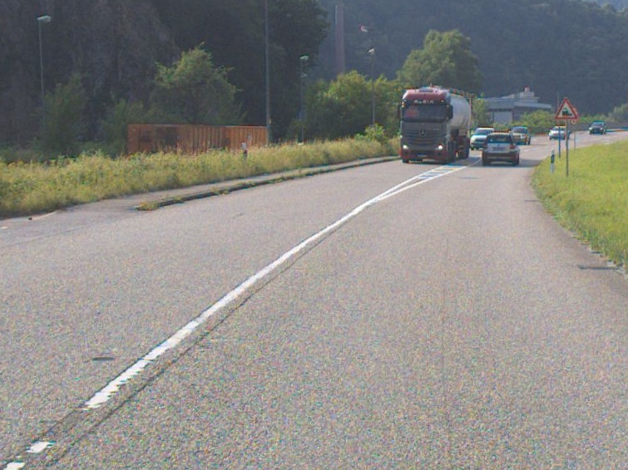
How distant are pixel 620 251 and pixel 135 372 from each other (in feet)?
31.0

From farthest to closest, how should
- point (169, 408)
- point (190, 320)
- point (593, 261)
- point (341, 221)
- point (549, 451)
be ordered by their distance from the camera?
point (341, 221) > point (593, 261) > point (190, 320) > point (169, 408) > point (549, 451)

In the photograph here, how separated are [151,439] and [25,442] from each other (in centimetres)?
62

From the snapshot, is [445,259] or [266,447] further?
[445,259]

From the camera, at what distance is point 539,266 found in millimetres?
16219

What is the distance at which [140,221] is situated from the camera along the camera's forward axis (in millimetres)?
24118

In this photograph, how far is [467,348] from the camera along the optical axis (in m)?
9.94

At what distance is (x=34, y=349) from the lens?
33.1 feet

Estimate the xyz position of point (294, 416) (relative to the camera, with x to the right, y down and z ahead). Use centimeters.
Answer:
(-10, 97, 770)

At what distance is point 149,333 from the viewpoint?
10.7 m

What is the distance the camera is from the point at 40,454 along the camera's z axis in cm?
670

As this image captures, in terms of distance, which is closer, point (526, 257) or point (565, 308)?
point (565, 308)

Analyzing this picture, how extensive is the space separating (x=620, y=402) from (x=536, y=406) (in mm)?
550

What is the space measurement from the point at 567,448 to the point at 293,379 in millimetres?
2464

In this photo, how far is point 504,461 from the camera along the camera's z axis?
6382 mm

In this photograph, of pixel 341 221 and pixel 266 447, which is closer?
pixel 266 447

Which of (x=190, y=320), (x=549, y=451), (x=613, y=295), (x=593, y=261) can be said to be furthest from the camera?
(x=593, y=261)

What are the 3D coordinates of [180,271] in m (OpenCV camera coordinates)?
(-1.50, 0.39, 15.45)

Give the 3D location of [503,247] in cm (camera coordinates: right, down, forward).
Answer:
(269, 18, 1901)

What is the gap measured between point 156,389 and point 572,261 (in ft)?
30.7

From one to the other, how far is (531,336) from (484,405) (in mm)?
2965

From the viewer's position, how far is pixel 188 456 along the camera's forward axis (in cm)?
668

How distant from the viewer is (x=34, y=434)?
7.22 m
